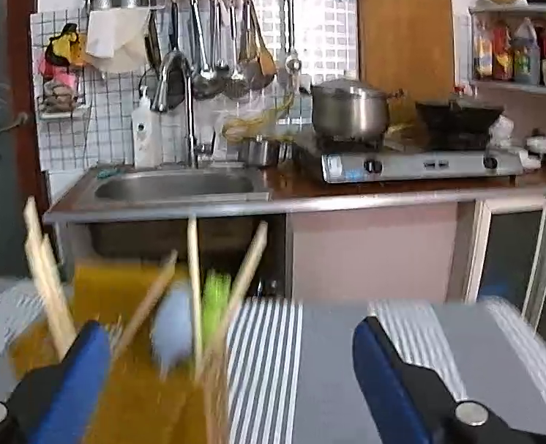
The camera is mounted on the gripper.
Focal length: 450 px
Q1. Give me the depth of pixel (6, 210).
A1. roughly 153.3cm

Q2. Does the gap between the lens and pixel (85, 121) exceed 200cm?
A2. nope

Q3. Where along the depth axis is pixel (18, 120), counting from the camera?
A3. roughly 143.3cm

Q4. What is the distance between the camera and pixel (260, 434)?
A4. roughly 37.8cm

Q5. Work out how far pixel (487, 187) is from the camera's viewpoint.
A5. roughly 124.7cm

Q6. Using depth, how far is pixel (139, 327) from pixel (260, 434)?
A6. roughly 15.6cm

